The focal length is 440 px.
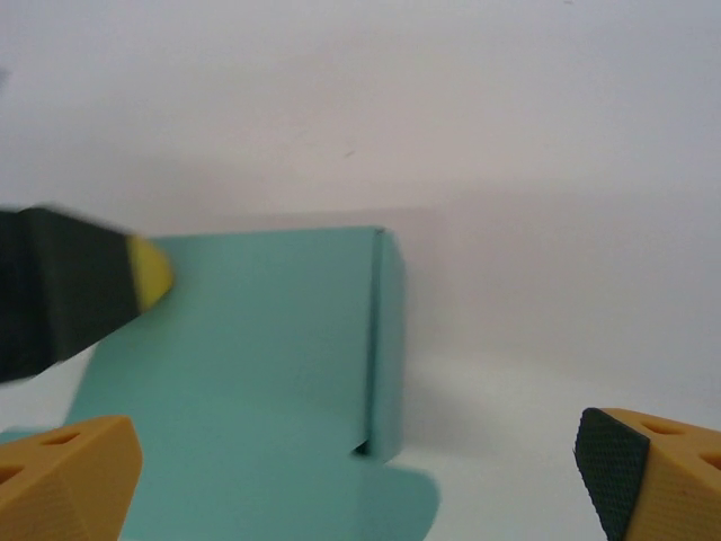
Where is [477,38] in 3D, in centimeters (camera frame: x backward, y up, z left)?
(-28.4, 15.0, -7.4)

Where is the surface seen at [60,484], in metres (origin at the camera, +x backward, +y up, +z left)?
(-0.071, -0.035, 0.049)

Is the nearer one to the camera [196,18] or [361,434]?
[361,434]

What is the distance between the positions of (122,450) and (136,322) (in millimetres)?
132

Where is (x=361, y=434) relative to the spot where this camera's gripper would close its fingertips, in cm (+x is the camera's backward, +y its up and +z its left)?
(-7.5, -2.8, 0.2)

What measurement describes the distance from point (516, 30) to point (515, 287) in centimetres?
17.3

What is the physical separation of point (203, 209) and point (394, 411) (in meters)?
0.17

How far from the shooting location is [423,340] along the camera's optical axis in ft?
0.74

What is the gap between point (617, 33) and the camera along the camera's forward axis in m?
0.26

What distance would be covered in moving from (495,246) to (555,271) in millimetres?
33

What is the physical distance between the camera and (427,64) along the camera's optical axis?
28.5 cm

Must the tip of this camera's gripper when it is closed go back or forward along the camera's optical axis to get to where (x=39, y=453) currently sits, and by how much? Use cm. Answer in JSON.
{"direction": "back", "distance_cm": 1.9}

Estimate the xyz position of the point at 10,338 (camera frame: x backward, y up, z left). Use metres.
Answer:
(-0.146, -0.023, 0.118)

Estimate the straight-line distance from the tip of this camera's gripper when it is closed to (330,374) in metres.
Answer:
0.09

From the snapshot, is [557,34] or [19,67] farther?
[19,67]

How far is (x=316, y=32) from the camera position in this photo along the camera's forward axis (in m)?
0.32

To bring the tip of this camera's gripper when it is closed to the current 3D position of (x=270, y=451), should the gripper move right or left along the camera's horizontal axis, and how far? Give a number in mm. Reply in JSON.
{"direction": "left", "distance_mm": 37}

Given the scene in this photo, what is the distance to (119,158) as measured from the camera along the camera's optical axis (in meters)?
0.32

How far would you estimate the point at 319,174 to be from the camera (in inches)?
10.77

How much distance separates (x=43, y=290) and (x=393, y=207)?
171mm

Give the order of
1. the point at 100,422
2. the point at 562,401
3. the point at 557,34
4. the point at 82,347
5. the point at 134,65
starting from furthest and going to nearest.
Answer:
the point at 134,65 → the point at 557,34 → the point at 562,401 → the point at 82,347 → the point at 100,422

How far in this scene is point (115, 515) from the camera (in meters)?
0.09

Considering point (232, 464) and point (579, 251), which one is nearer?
point (232, 464)

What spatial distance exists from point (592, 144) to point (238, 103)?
23.0cm

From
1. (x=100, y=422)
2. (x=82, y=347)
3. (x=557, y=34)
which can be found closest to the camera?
(x=100, y=422)

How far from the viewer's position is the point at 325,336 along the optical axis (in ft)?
0.61

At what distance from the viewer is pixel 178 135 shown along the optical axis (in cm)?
31.1
